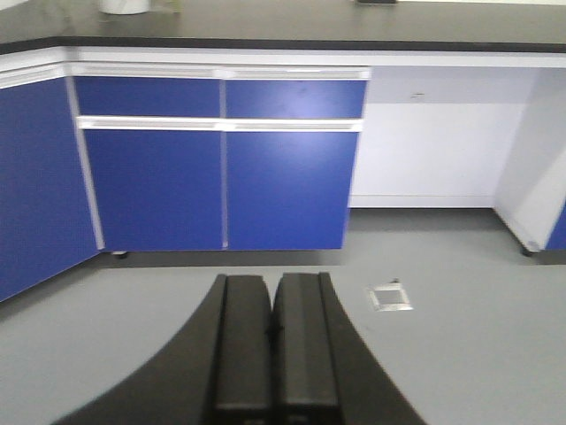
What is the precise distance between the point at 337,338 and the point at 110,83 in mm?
1167

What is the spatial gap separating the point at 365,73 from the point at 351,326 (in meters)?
1.128

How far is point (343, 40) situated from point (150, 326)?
0.942 meters

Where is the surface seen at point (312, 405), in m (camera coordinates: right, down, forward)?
(0.007, 0.036, 0.074)

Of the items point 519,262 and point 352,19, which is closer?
point 352,19

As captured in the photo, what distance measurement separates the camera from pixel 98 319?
127.4cm

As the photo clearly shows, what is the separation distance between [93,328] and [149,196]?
0.405 meters

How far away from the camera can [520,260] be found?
5.213 ft

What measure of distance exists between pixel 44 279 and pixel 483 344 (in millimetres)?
1287

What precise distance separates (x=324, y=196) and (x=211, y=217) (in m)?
0.358

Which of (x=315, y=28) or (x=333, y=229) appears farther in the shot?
(x=333, y=229)

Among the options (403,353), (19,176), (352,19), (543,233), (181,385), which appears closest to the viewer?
(181,385)

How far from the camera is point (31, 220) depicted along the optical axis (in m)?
1.195

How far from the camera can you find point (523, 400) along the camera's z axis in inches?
42.83

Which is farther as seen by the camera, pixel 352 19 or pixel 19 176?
pixel 352 19

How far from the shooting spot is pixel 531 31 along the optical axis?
1248 millimetres

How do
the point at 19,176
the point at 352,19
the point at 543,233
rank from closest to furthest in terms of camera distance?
the point at 19,176
the point at 352,19
the point at 543,233

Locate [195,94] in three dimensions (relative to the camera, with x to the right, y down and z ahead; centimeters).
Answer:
(-20.4, -26.1, 115.7)

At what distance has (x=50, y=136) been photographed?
114.3cm

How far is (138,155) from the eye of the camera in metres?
1.242

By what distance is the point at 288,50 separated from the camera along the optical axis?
3.608 feet

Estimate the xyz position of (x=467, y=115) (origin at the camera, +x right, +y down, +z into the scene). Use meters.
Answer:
(0.720, -0.285, 1.616)

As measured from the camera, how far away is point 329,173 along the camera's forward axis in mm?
1307
